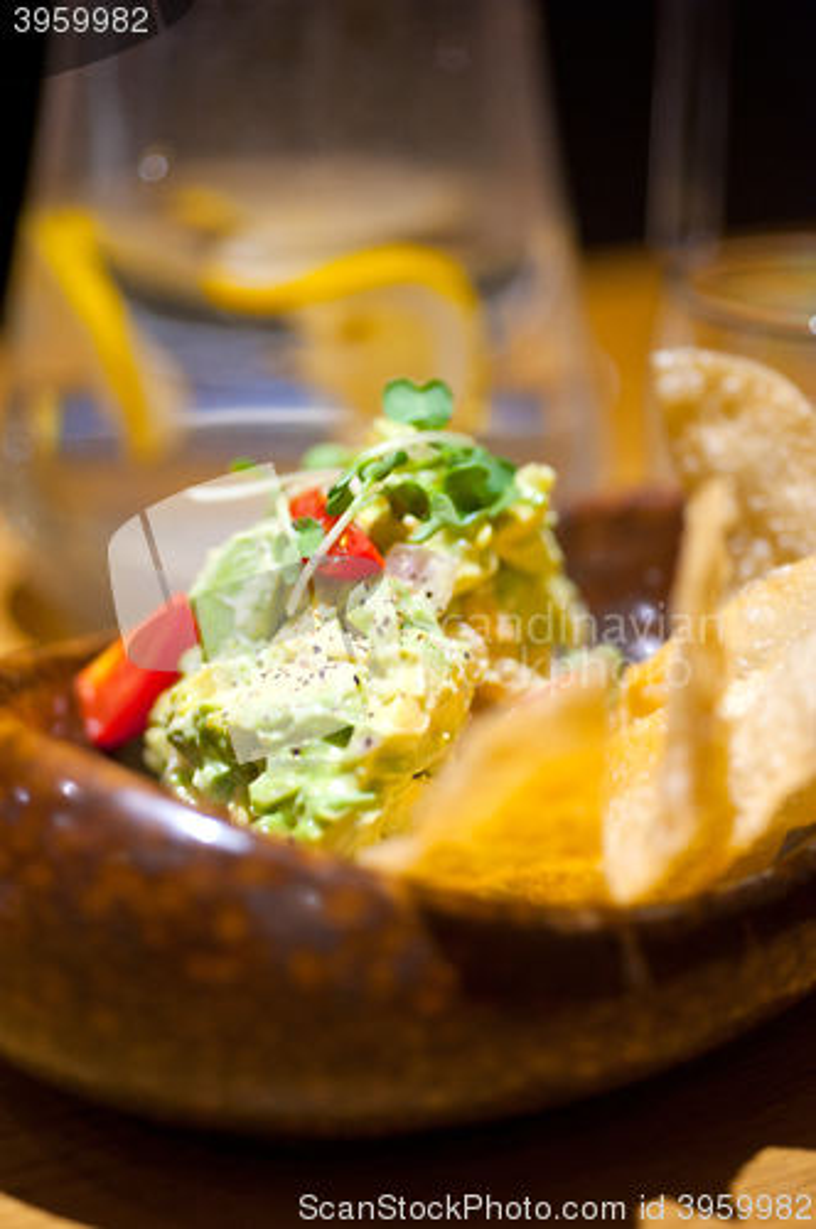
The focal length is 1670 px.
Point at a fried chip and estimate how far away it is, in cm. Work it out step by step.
Position in the image: (677, 736)
Opposite edges: (652, 898), (716, 480)
Apparent size = √((716 - 652)² + (898 - 480)²) = 423 px
True size ≈ 6.3 cm
Depth = focal length × true size / apparent size = 1670 × 6.3 / 423 = 24.9 cm
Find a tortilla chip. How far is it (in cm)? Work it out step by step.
Position in the image: (519, 802)
Opposite edges: (453, 888), (608, 662)
Apparent size = √((608 - 453)² + (888 - 662)²) = 274 px
True size ≈ 4.1 cm
Depth = focal length × true size / apparent size = 1670 × 4.1 / 274 = 25.0 cm
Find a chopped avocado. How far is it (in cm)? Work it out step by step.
Position in the image: (357, 637)
Opposite edges: (215, 800), (510, 465)
Apparent size = √((510 - 215)² + (800 - 465)²) = 446 px
True size ≈ 7.8 cm
Depth = focal length × true size / apparent size = 1670 × 7.8 / 446 = 29.2 cm
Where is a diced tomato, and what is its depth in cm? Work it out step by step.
Position in the image: (129, 682)
Opposite edges: (89, 738), (188, 603)
Apparent size = √((188 - 89)² + (738 - 603)²) = 167 px
True size ≈ 3.1 cm
Depth = focal length × true size / apparent size = 1670 × 3.1 / 167 = 31.0 cm
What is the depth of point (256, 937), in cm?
23.3
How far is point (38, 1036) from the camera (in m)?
0.248
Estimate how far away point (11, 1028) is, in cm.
25.1
